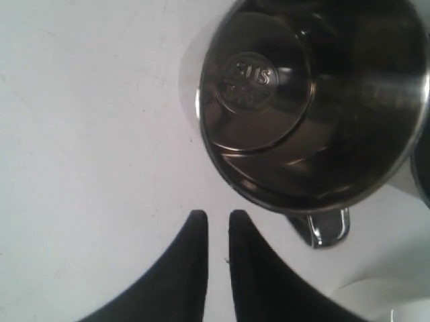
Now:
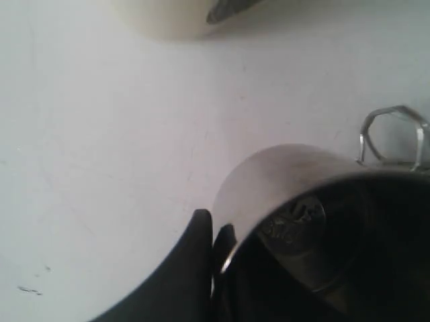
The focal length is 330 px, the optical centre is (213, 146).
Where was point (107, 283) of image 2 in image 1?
[65, 170]
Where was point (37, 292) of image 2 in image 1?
out of view
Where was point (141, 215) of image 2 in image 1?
[102, 91]
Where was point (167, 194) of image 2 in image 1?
[135, 66]
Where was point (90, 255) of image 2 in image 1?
[39, 137]
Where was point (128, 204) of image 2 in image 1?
[84, 76]
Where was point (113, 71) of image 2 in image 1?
out of view
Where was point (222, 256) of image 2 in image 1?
on the gripper
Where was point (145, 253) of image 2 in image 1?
[109, 138]
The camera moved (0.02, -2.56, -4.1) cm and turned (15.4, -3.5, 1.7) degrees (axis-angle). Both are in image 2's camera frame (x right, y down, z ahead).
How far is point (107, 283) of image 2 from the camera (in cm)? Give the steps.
Same point in image 1: (65, 170)
Lens distortion: small
With the camera's turn undone = (65, 170) rotated by (-15.4, 3.5, -1.7) degrees = (83, 266)
Disparity in x = 83 - 107 = -24 px
Pixels from centre = 83 - 213 = -130 px
Depth = (focal length · move right - pixels from centre · move ahead) / disparity = (330 · 0.02 - (-130) · (-4.1)) / (-24) = (6.6 - 533) / (-24) = -526.4 / (-24) = 21.9 cm
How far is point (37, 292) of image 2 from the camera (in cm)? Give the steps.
Same point in image 1: out of view, so can't triangulate
Depth by eye ≈ 20.6 cm
